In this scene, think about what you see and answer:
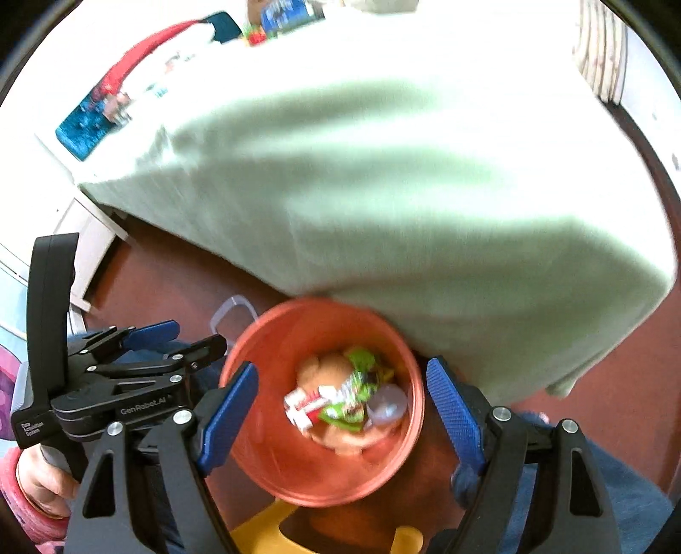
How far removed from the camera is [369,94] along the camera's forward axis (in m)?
0.092

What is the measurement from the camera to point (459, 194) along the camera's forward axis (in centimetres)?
8.9

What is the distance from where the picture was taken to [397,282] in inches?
6.41

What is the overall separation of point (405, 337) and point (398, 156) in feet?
0.668

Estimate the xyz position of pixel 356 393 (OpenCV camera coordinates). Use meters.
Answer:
(0.020, 0.139, 0.359)

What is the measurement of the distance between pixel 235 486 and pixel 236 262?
0.578 meters

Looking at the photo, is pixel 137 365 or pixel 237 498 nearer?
pixel 137 365

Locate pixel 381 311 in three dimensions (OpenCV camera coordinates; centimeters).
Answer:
(3.7, 1.5, 24.7)

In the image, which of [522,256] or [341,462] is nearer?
[522,256]

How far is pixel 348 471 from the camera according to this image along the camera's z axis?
331mm

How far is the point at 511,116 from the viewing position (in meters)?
0.068

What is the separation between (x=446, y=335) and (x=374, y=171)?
145mm

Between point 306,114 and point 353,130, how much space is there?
0.029 m

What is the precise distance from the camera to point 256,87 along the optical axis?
0.110m

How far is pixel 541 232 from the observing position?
0.233 ft

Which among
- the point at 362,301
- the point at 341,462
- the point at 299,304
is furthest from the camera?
the point at 341,462

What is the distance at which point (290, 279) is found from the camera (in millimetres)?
275
